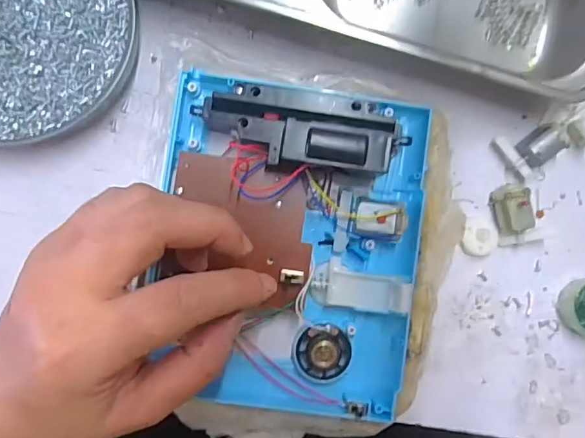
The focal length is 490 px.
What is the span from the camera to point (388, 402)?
0.249 meters

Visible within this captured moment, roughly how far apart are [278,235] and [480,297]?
0.435 ft

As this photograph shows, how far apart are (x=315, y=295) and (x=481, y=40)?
18.2 cm

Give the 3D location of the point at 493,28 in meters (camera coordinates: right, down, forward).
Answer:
(0.121, -0.115, 0.288)

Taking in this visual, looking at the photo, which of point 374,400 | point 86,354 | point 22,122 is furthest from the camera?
point 22,122

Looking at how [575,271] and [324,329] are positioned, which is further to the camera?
[575,271]

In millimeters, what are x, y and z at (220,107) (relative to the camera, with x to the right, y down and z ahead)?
(-35, -55, 238)

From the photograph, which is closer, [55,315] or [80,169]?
[55,315]

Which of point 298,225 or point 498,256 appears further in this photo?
point 498,256

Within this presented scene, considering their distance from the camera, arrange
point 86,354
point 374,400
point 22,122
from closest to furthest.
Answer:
point 86,354 < point 374,400 < point 22,122

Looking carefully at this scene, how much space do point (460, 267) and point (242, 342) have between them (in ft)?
0.446

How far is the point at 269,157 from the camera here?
0.784 feet

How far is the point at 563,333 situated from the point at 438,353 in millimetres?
76

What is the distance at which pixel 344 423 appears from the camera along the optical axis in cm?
25.8

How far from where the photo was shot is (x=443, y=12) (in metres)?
0.289

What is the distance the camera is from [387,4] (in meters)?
0.288

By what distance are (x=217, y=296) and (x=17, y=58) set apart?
19.8 cm

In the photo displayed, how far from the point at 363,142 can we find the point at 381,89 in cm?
6.0

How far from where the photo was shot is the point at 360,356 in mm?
256

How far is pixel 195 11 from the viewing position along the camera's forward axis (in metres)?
0.286

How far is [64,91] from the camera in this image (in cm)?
27.6

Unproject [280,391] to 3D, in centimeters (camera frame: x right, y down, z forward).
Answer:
(-0.6, 8.9, 25.5)

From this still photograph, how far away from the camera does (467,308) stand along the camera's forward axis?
293mm
